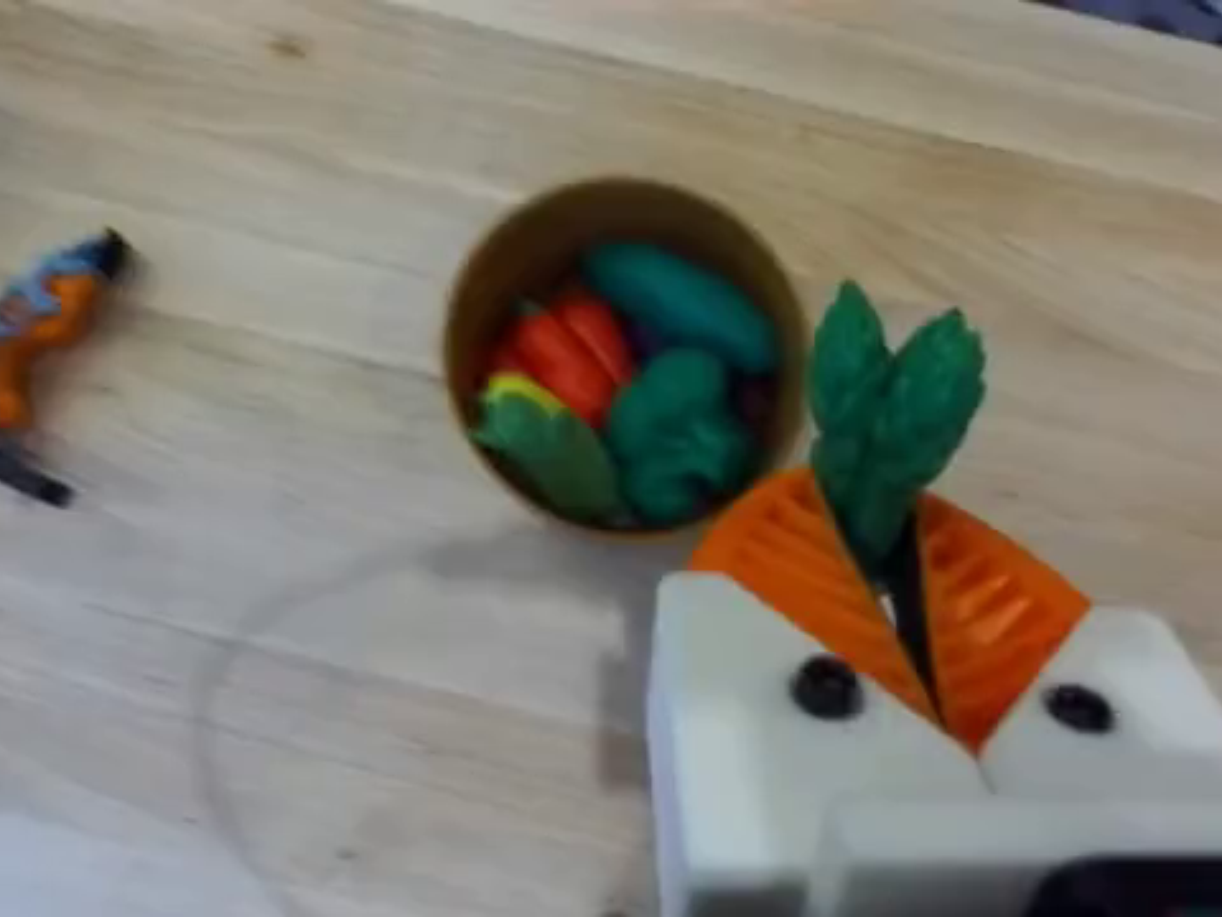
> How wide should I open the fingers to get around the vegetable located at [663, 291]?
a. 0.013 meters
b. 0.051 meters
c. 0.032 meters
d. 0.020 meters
c
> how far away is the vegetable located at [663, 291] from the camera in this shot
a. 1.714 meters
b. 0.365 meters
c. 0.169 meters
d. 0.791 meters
b
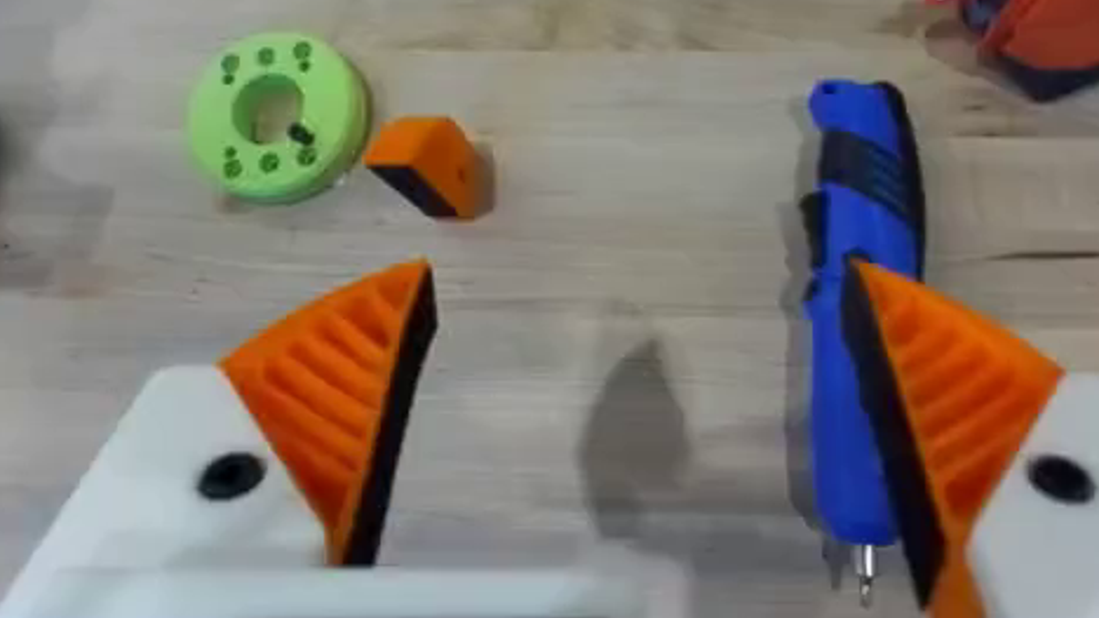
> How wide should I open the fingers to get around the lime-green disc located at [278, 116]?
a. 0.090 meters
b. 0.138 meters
a
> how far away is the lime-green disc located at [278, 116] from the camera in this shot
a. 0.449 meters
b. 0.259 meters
a
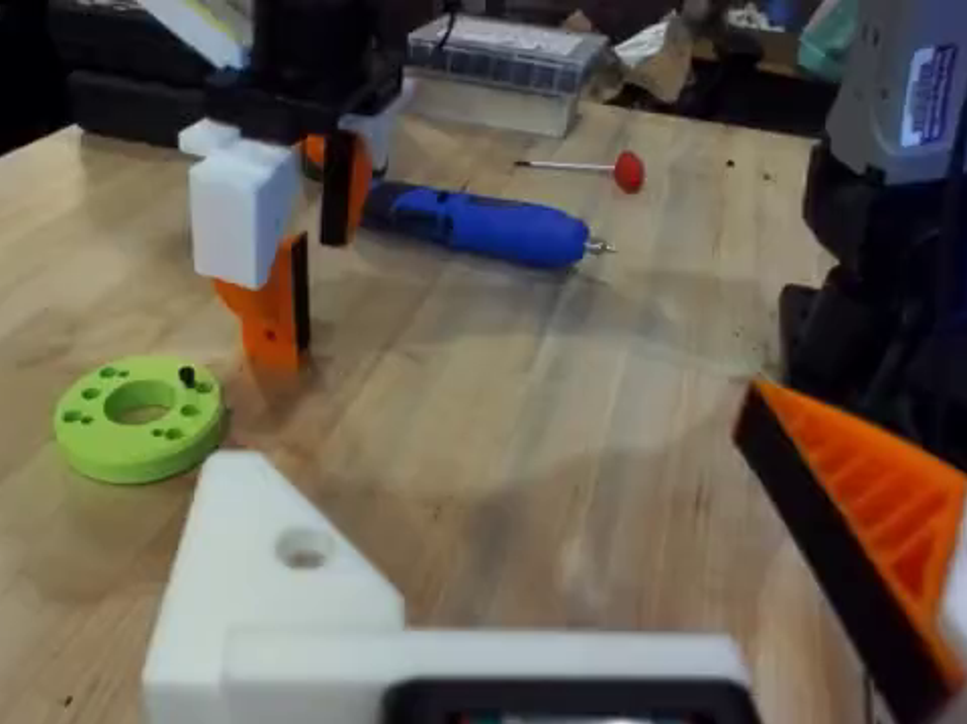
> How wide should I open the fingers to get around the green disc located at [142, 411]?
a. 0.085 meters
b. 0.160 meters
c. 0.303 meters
a
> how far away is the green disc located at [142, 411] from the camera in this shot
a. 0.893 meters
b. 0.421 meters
b
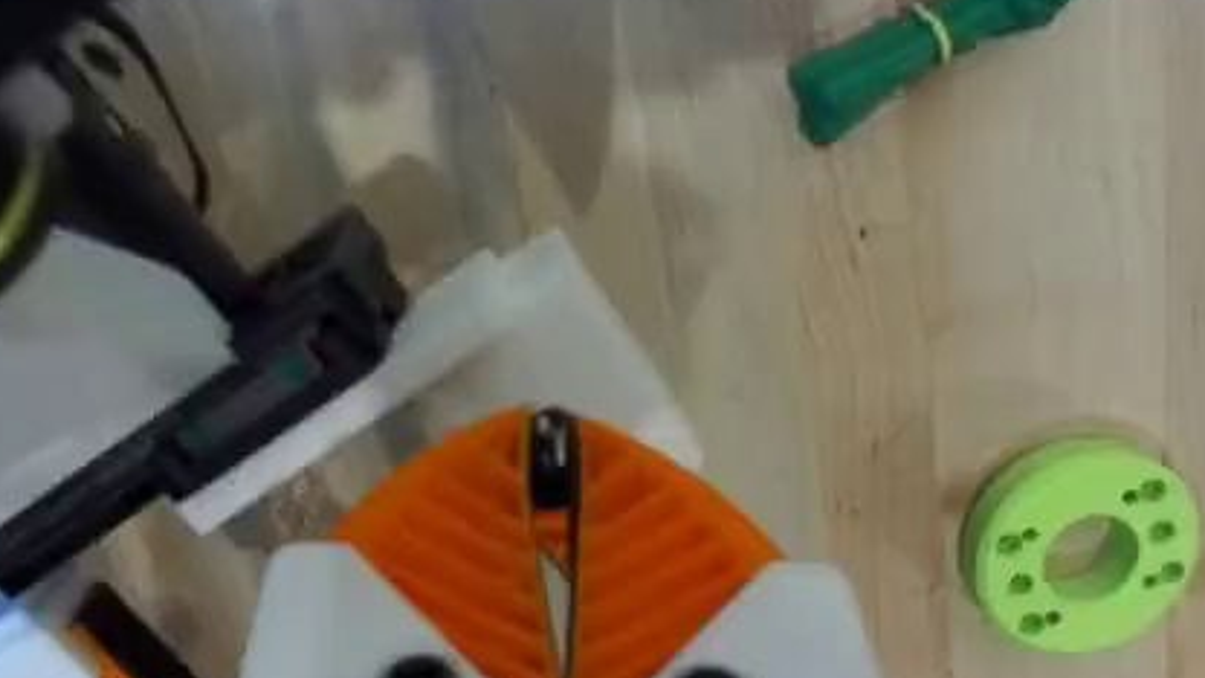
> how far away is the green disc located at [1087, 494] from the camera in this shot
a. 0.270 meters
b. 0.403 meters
b
